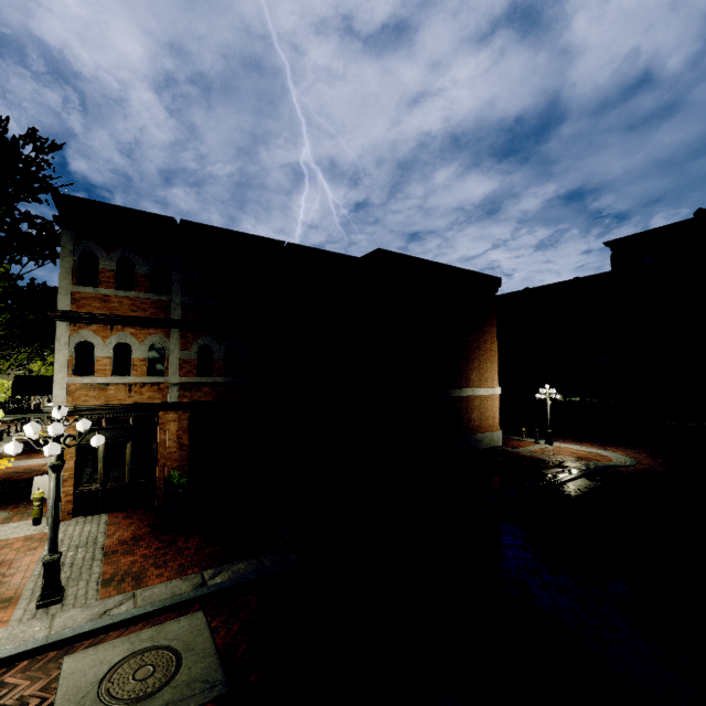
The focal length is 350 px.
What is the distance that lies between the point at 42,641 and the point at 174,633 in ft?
6.58

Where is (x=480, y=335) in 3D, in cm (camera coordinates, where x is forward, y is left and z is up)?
(2131, -769, 103)

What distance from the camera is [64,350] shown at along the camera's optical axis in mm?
10508

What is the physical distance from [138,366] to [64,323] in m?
2.31

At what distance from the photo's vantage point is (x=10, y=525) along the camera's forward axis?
1014 centimetres

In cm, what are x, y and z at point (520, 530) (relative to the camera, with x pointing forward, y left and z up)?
(1014, -480, -509)

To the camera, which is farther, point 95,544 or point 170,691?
point 95,544

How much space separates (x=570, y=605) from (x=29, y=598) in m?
10.5

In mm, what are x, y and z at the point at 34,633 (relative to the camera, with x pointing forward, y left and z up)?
(5906, 5325, -4697)

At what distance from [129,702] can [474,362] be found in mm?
19564

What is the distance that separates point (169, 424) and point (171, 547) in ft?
13.9

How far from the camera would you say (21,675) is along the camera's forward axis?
17.2 feet

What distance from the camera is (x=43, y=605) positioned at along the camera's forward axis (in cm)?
655

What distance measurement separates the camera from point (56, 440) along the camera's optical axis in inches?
259

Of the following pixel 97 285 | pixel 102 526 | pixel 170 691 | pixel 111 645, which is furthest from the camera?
pixel 97 285

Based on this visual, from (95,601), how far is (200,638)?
2.45 m

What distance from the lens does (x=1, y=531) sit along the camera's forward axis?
9.78m

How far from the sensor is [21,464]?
55.6 ft

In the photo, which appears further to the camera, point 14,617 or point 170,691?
point 14,617

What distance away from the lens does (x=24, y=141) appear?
57.0 feet

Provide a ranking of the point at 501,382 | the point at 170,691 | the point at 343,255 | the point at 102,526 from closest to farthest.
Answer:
the point at 170,691 < the point at 102,526 < the point at 343,255 < the point at 501,382

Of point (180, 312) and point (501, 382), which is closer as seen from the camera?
point (180, 312)

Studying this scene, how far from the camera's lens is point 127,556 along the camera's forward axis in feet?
27.8
